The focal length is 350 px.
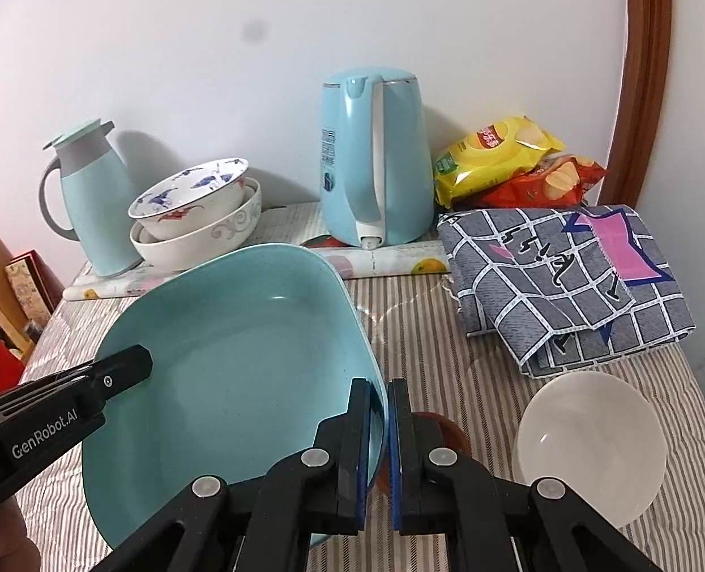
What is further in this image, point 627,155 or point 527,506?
point 627,155

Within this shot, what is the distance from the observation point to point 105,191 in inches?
16.11

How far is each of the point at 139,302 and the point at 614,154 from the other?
0.680 m

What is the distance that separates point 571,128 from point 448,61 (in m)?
0.234

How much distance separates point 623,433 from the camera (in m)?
0.195

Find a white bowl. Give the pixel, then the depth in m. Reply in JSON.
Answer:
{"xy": [589, 447], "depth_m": 0.219}

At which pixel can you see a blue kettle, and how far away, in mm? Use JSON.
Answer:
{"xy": [371, 157], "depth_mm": 298}

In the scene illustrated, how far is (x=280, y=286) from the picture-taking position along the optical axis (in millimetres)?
176

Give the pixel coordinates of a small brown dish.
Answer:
[448,431]

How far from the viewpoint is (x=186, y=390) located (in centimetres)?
15.8

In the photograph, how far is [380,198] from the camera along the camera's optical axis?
0.354m

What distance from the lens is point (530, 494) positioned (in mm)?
58

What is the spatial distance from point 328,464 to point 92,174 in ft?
1.732

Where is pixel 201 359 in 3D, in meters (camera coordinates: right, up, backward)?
(-0.079, -0.037, -0.167)

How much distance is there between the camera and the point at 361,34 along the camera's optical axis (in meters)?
0.382

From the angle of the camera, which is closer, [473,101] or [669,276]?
[669,276]

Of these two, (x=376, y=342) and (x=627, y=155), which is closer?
(x=376, y=342)

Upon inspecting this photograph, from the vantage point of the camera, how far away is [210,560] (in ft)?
0.154

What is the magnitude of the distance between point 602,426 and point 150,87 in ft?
2.302

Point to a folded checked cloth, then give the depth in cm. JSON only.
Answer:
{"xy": [569, 276], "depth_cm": 30.8}

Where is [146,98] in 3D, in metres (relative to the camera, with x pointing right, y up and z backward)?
(-0.331, 0.298, -0.423)
